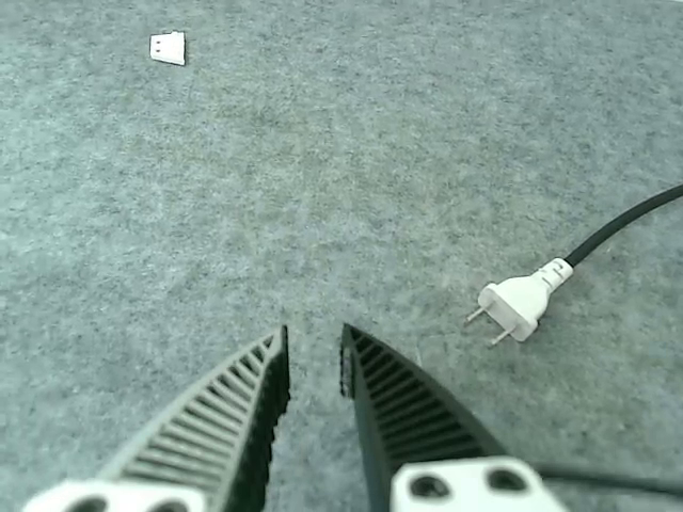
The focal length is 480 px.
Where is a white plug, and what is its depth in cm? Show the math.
Location: (515, 303)
Endpoints: (499, 284), (542, 313)
Span in the image = sqrt((542 - 499)^2 + (313 - 284)^2) = 52 px
Real span: about 1.9 cm
Depth = focal length * real span / span in the image = 480 * 1.9 / 52 = 17.5 cm
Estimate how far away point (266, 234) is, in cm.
21.9
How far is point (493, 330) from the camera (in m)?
0.20
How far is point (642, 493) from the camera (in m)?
0.16
